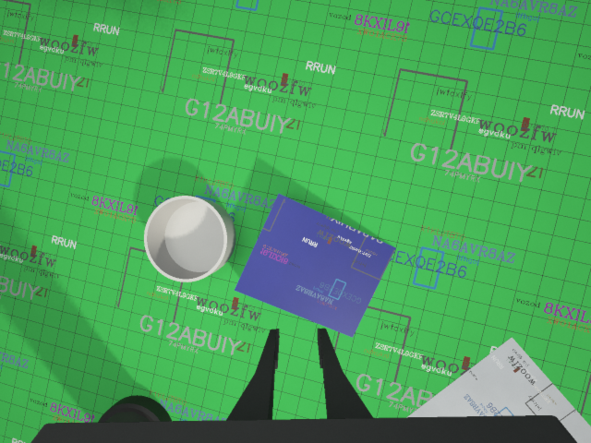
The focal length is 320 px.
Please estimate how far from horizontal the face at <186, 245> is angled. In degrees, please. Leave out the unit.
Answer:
0
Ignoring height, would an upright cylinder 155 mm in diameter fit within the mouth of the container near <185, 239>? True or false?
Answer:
False
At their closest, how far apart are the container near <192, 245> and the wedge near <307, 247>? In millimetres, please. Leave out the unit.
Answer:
24
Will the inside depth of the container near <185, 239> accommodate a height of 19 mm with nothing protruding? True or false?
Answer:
True
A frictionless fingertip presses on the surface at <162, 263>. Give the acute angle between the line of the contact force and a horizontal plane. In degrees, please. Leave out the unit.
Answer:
2
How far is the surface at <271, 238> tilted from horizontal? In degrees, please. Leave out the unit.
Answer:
15
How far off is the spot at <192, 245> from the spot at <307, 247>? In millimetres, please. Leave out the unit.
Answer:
136
